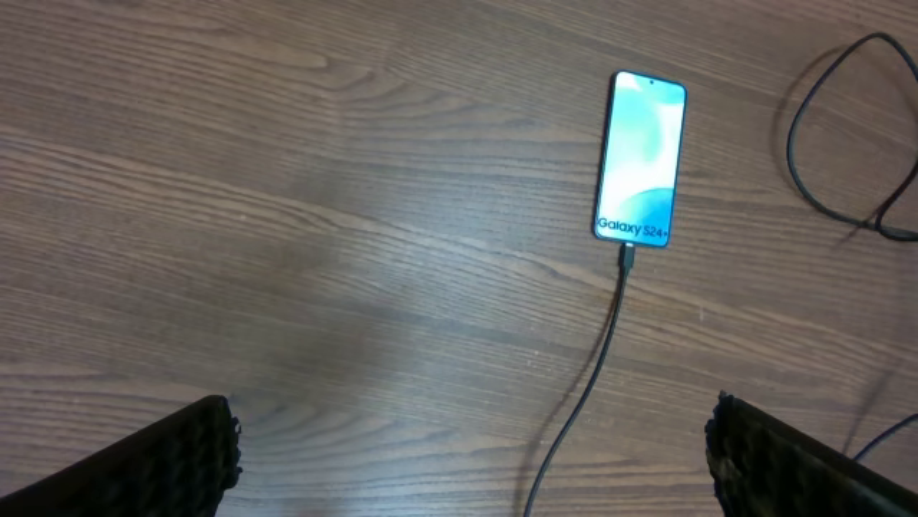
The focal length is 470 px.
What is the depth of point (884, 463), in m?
0.489
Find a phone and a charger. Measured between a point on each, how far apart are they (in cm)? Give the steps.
Phone: at (641, 160), depth ≈ 43.0 cm
Charger: at (610, 338), depth ≈ 42.7 cm
Offset across the image ≈ 16.7 cm
Depth offset = 43.0 − 42.7 = 0.3 cm
Distance = √(offset across the image² + depth offset²) = √(16.7² + 0.3²) = 16.7 cm
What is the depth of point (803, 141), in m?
0.477
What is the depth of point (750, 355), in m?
0.460
